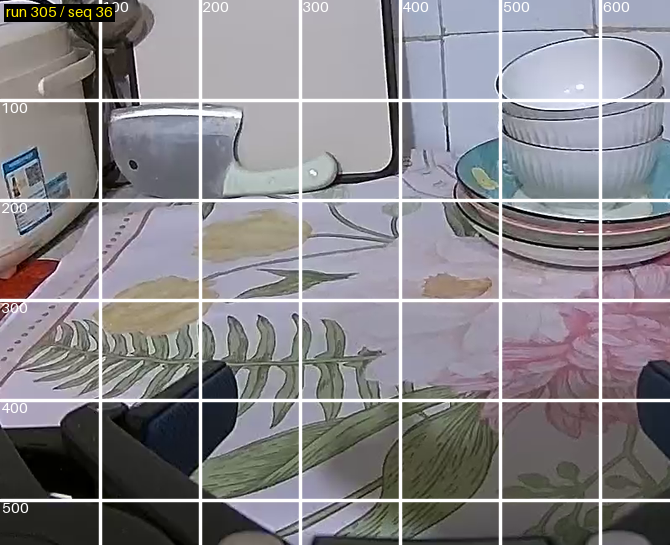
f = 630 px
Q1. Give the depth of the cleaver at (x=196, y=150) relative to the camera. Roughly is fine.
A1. 62cm

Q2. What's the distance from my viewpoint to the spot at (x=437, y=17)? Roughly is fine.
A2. 57cm

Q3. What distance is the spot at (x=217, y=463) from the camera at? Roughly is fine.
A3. 30cm

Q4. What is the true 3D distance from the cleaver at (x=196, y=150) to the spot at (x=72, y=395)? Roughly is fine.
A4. 32cm

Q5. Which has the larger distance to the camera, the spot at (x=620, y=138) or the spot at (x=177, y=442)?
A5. the spot at (x=620, y=138)

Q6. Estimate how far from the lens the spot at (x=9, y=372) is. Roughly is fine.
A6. 39cm

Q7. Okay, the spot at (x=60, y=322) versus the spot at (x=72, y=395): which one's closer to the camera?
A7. the spot at (x=72, y=395)

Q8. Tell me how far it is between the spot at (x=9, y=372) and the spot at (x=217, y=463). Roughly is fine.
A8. 19cm

